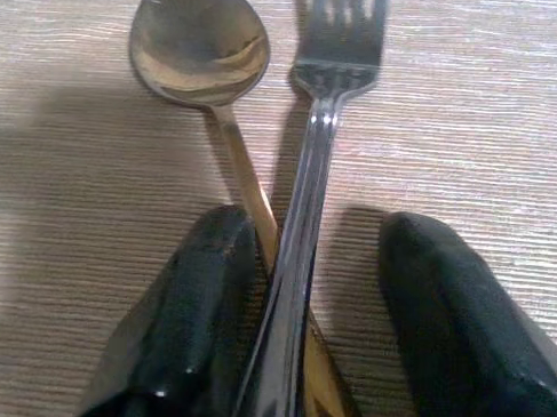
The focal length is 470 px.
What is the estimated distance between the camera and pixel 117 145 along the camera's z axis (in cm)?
12.4

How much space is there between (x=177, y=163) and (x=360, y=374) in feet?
0.222

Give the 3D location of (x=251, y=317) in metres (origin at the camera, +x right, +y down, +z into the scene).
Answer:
(-0.006, 0.023, 0.097)

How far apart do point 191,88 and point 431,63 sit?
0.072 meters

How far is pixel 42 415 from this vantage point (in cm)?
8.8

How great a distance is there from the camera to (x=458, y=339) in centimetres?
6.3

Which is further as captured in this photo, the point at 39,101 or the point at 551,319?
the point at 39,101

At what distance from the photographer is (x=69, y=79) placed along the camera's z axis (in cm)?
14.0

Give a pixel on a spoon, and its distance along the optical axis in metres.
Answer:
(200, 37), 0.141 metres

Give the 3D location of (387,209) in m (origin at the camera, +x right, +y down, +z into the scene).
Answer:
(0.026, 0.000, 0.109)

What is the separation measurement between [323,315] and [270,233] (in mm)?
23

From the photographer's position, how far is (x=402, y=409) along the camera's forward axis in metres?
0.082

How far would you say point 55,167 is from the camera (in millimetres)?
122

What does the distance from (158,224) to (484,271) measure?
7.1cm

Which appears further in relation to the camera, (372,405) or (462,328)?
(372,405)

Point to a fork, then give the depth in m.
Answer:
[337, 30], 0.145 m

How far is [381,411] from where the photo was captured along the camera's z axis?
0.083 metres

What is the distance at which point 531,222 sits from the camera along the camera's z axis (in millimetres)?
106

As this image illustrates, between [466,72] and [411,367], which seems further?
[466,72]
